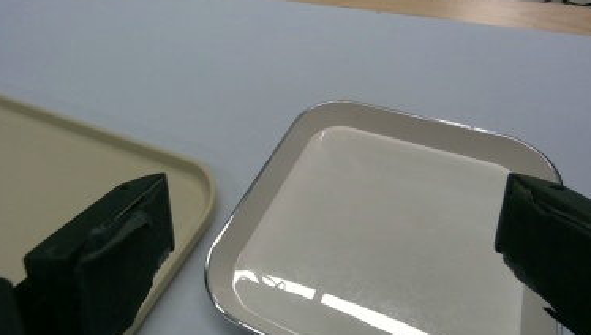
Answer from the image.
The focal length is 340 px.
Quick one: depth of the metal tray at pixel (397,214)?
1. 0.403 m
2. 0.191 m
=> 2.
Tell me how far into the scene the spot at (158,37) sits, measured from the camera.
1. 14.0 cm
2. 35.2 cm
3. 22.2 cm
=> 2.
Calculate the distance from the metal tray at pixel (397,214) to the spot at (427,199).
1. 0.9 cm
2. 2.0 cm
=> 2.
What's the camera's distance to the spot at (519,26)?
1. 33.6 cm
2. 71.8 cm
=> 1.
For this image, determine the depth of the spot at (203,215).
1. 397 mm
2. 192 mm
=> 2.
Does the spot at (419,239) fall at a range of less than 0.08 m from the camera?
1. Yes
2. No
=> 2.
